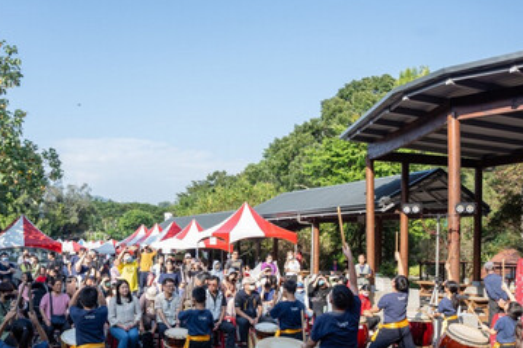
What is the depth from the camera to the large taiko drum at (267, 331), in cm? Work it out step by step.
Edges: (253, 330), (277, 330)
Actual size across the view ≈ 38.2 cm
Apparent size = 277 - 253 = 24 px
Focal length ≈ 480 px
Distance from the camera = focal length · actual size / apparent size = 480 · 38.2 / 24 = 764.0 cm
